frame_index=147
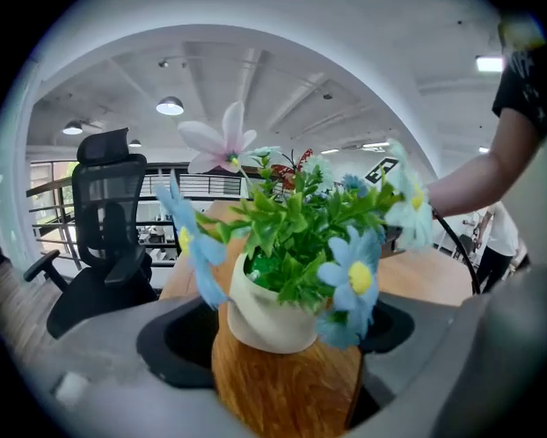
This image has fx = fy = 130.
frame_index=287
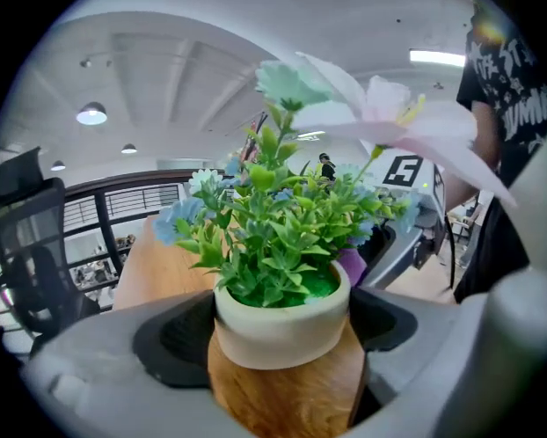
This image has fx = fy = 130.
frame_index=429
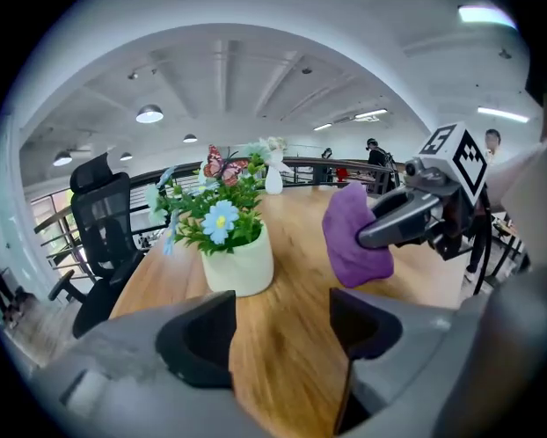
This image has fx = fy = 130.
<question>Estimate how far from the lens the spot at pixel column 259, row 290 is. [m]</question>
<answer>0.172 m</answer>
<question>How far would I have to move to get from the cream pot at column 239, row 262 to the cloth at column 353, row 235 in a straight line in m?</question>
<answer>0.140 m</answer>
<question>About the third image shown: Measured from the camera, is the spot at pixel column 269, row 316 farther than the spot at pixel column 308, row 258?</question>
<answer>No</answer>
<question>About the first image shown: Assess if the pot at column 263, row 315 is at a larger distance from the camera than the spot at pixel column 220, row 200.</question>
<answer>No</answer>
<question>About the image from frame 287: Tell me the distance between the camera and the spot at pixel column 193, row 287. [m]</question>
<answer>0.172 m</answer>
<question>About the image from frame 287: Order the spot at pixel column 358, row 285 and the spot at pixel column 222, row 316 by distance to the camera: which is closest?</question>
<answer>The spot at pixel column 222, row 316</answer>
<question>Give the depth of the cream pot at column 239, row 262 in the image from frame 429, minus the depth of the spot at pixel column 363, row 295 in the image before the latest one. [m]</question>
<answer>0.077 m</answer>
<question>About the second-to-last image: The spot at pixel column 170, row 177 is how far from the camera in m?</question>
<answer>0.630 m</answer>
